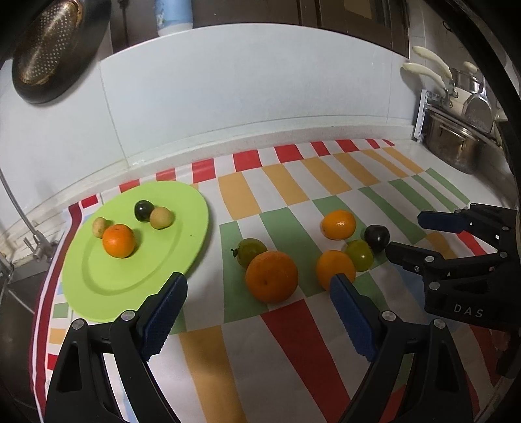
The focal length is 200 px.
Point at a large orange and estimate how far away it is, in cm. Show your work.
Pixel: (272, 273)
Opposite edges: (245, 277), (297, 277)
Apparent size = 297 - 245 = 52 px
Physical size: about 3.9 cm
Depth = focal length * physical size / apparent size = 200 * 3.9 / 52 = 15.0 cm
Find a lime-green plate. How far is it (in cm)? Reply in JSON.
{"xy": [102, 285], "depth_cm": 16.3}
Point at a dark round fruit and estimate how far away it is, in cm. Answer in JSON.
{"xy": [143, 207], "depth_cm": 22.2}
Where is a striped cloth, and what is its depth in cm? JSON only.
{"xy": [239, 359], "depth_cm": 12.0}
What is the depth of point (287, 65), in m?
0.26
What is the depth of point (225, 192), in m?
0.27
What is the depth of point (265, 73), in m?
0.26
